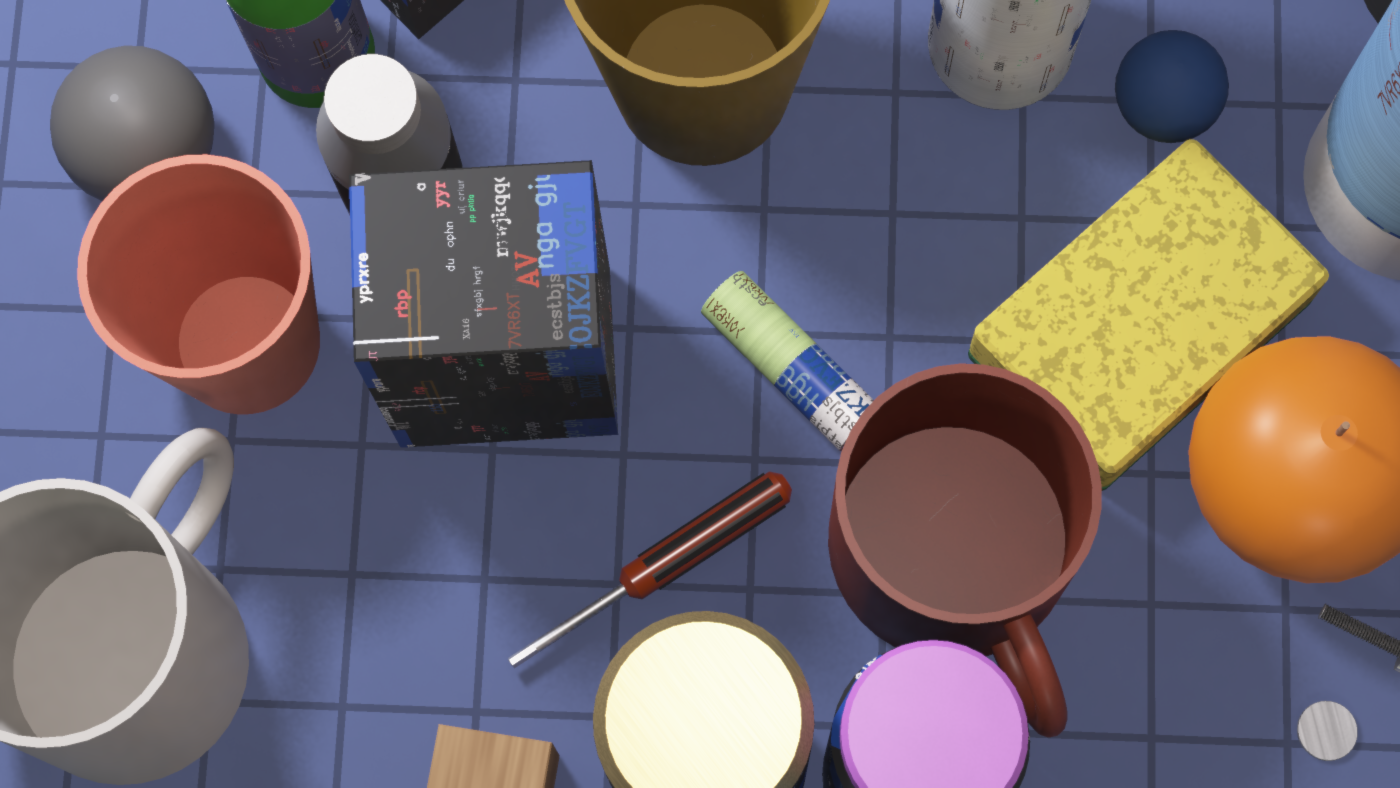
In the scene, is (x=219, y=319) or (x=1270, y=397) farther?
(x=219, y=319)

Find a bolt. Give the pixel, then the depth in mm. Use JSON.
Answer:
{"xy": [1362, 631], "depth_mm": 908}

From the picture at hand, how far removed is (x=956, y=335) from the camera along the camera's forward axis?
94.5 centimetres

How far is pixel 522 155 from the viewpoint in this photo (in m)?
0.965

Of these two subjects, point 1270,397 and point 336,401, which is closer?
point 1270,397

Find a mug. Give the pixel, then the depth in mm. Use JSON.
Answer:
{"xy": [967, 519], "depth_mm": 925}

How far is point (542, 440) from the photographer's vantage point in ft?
3.078

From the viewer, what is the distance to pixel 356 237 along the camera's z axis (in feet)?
2.739

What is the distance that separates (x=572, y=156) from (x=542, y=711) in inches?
7.92

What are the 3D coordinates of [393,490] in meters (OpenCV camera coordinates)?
(-0.107, 0.034, 0.935)

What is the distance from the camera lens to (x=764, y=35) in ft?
3.183

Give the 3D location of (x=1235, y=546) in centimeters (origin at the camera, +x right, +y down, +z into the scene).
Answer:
(17.8, 5.1, 88.5)

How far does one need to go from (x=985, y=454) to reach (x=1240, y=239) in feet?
0.377

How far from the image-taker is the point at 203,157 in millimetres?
867

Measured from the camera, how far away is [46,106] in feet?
3.190

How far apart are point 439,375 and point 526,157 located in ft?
0.471

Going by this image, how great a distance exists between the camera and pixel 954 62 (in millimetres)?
939

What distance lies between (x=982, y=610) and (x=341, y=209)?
27.0 cm
